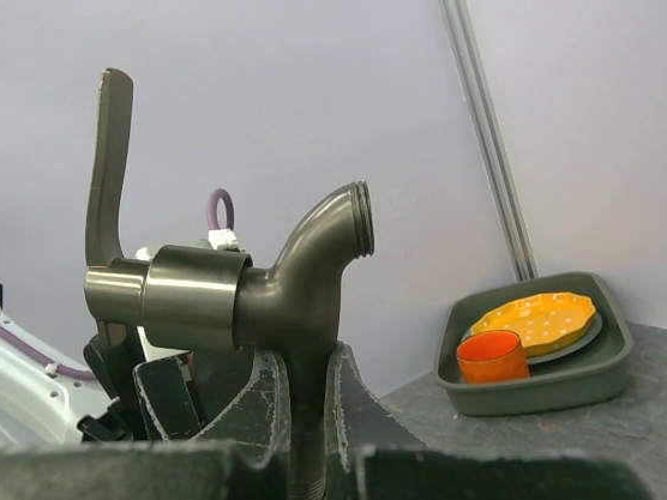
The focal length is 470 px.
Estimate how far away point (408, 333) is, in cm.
88.5
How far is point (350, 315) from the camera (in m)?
0.843
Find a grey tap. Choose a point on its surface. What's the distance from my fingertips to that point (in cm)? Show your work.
Where the fingertips would meet: pixel (314, 354), depth ≈ 14.9 cm
Grey tap: pixel (196, 299), depth ≈ 12.2 cm
Ahead = object depth - fingertip depth = 12.2 - 14.9 = -2.7 cm
Right of the fingertips ≈ -3.0 cm
Down from the fingertips ≈ -1.8 cm
Total distance = √(ahead² + right² + down²) = √((-2.7)² + (-3.0)² + (-1.8)²) = 4.4 cm
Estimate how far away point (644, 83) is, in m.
0.590
